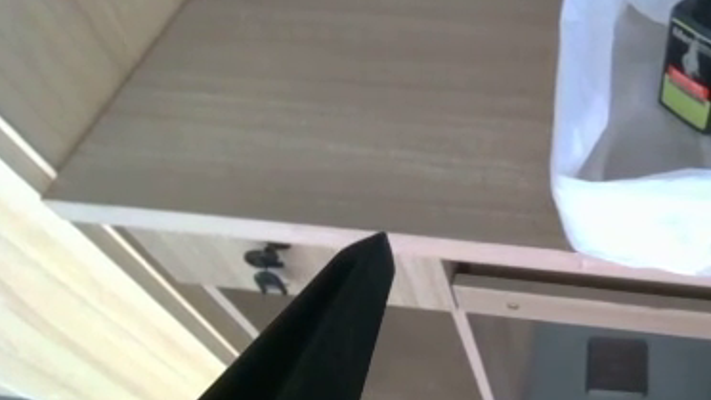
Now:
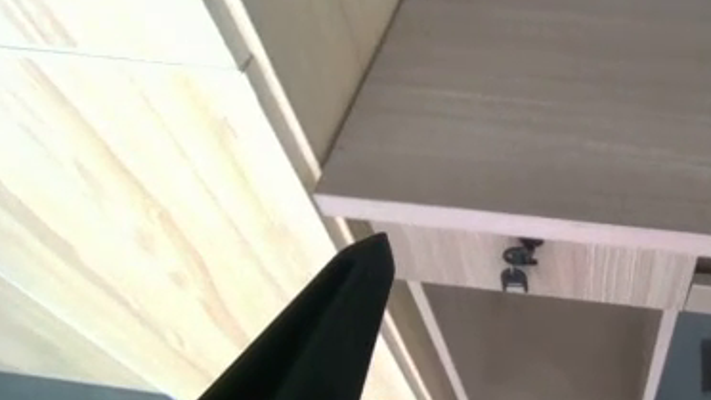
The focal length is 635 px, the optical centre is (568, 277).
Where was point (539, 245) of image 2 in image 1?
[285, 249]
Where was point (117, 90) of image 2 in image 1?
out of view
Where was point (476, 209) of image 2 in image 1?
[197, 212]
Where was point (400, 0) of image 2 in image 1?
[183, 5]
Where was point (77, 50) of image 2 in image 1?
out of view
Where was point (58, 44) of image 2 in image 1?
out of view
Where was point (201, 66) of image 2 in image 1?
out of view
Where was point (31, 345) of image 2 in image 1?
out of view
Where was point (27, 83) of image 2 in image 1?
out of view
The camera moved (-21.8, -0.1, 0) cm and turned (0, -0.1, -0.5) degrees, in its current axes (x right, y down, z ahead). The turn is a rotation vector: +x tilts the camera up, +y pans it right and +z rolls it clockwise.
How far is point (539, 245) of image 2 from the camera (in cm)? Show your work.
In image 1: (285, 249)
Lens distortion: small
Corrected for the turn = (285, 249) rotated by (0, 0.1, 0.5) degrees = (287, 247)
Shift in x = 287 - 539 = -252 px
Pixels from centre = 287 - 568 = -281 px
Depth = (focal length · move right - pixels from centre · move ahead) / shift = (635 · (-21.8) - (-281) · 0) / (-252) = (-13843 - 0) / (-252) = -13843 / (-252) = 54.9 cm
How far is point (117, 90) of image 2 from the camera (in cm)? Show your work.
In image 1: out of view, so can't triangulate
Depth ≈ 45.3 cm
